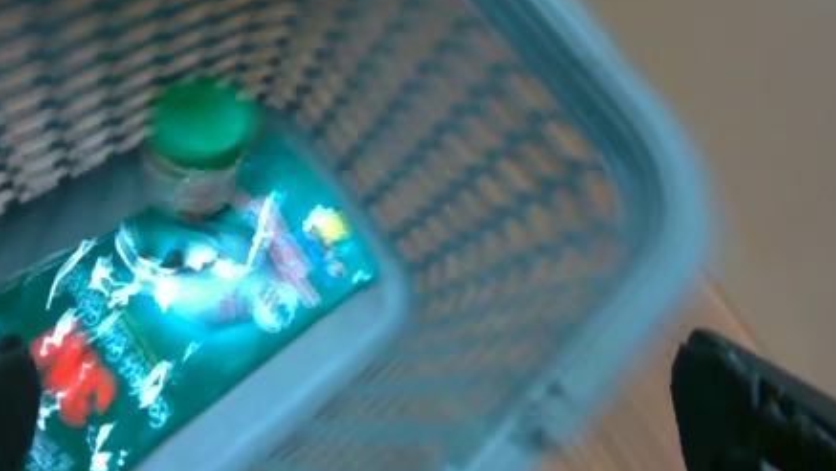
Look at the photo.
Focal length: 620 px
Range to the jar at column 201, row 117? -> 37.9 centimetres
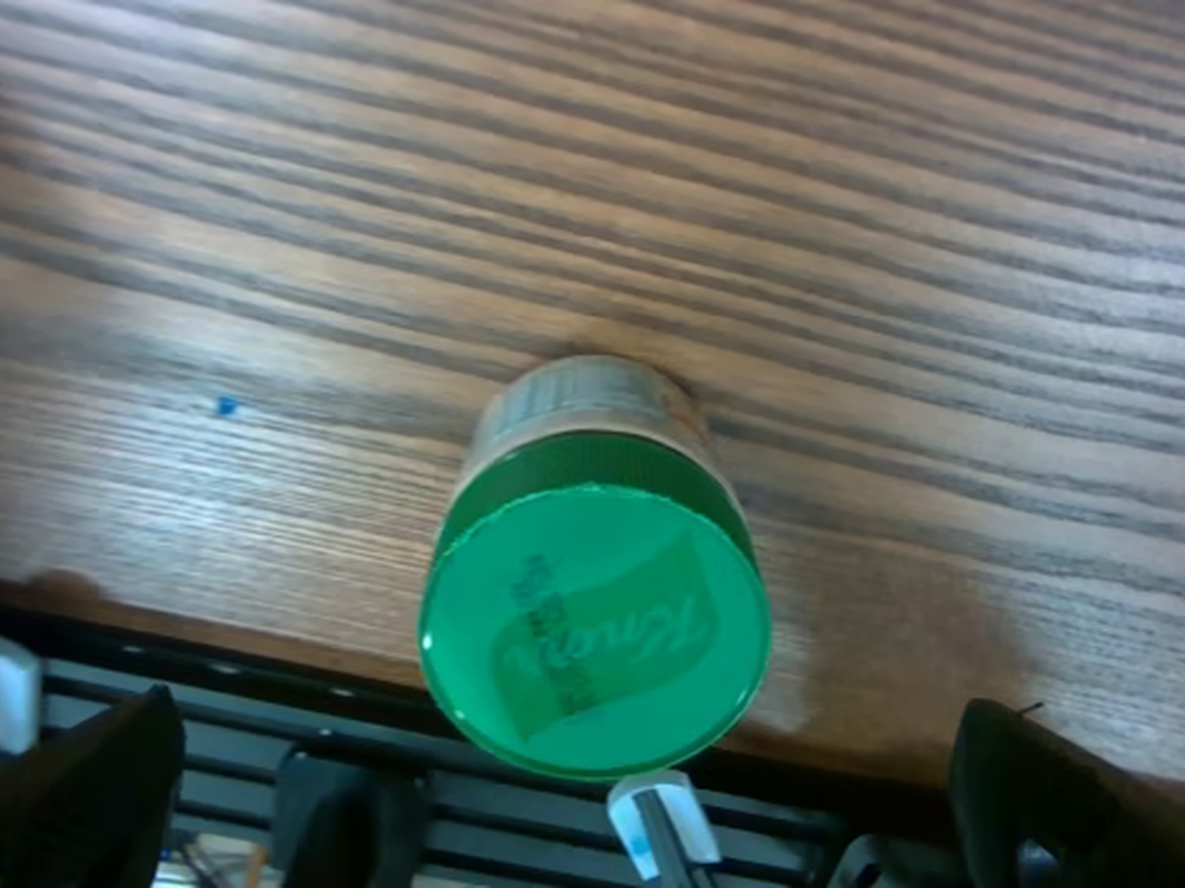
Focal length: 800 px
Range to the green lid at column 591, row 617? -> 14.6 centimetres
